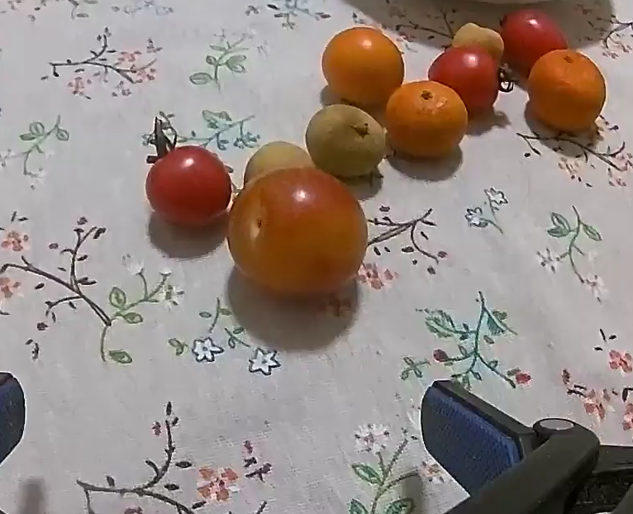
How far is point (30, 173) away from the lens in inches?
8.87

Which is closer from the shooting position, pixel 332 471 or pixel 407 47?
pixel 332 471

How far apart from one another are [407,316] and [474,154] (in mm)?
82

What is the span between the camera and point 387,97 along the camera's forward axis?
0.810 feet

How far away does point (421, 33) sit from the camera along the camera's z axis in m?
0.29

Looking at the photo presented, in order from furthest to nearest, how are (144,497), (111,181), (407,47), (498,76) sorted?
1. (407,47)
2. (498,76)
3. (111,181)
4. (144,497)

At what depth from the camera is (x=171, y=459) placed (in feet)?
0.54

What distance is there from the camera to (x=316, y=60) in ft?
0.90

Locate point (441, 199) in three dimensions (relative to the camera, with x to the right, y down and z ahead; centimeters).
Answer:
(4.8, -2.1, 23.0)

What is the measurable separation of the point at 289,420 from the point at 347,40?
152 millimetres

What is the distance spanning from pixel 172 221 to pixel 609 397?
0.521 feet

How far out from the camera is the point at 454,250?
216 millimetres

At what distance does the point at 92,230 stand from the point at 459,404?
14.6 cm

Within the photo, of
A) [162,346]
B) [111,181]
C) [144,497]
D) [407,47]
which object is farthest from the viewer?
[407,47]

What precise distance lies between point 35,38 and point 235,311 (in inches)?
7.56

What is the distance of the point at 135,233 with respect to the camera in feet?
0.70

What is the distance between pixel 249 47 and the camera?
0.28 metres

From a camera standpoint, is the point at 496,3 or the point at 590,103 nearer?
the point at 590,103

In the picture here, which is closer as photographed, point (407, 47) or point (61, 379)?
point (61, 379)

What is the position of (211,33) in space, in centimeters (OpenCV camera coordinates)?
(-4.9, -10.9, 28.3)

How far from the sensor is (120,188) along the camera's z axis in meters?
0.22

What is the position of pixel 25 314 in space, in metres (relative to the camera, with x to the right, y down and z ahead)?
(-0.096, 0.020, 0.189)

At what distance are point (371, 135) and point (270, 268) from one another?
70mm
